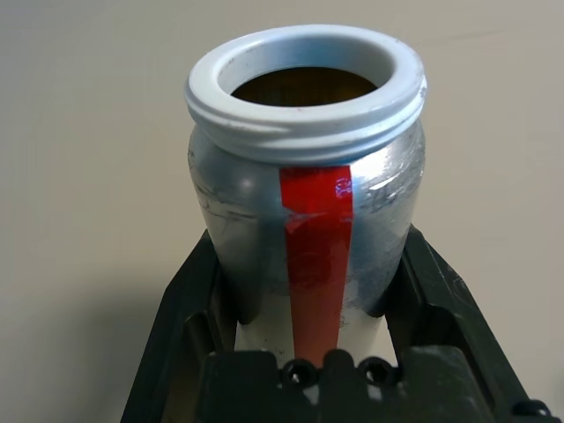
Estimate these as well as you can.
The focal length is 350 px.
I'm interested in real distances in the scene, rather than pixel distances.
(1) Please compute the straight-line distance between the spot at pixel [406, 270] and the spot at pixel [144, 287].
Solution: about 13.9 cm
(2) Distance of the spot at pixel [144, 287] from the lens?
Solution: about 17.9 cm
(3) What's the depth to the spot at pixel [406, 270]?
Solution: about 8.8 cm
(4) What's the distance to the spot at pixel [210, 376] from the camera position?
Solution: about 6.2 cm
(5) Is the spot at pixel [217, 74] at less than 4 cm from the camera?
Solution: no
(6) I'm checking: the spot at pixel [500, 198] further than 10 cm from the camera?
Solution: yes
